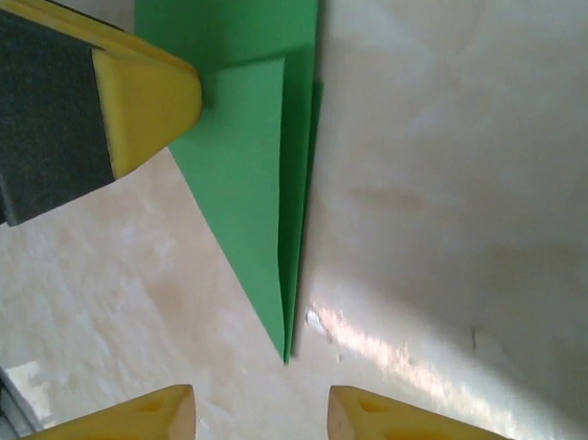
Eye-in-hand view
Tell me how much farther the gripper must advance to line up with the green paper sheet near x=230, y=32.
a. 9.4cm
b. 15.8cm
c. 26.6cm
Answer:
a.
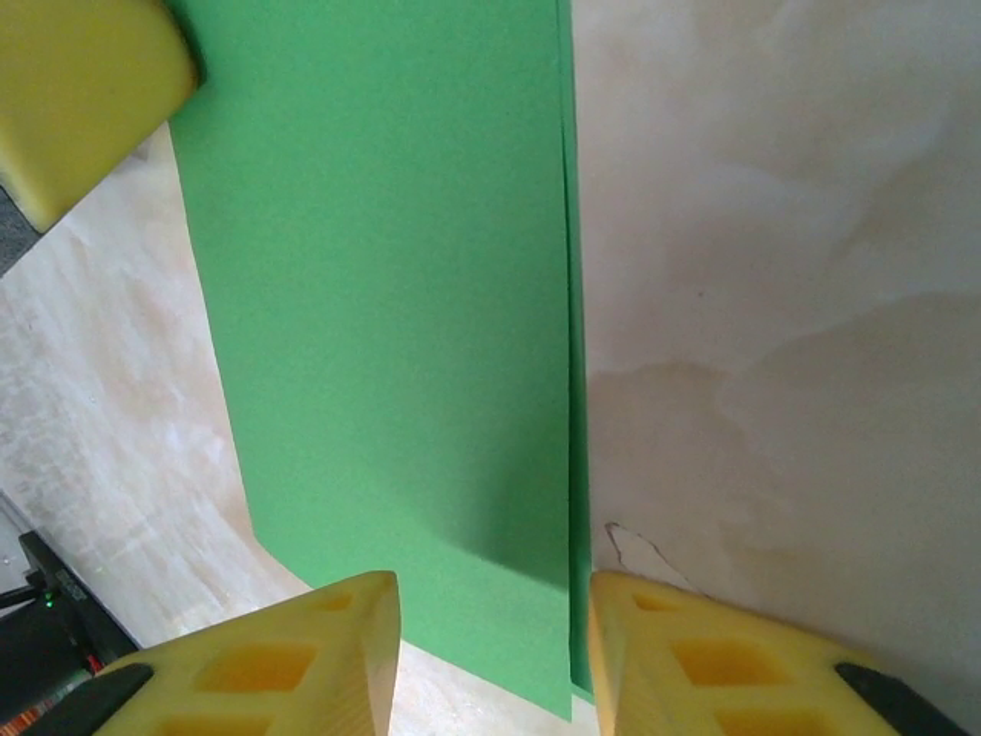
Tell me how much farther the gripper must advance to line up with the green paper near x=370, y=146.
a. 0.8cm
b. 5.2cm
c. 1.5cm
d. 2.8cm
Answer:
d.
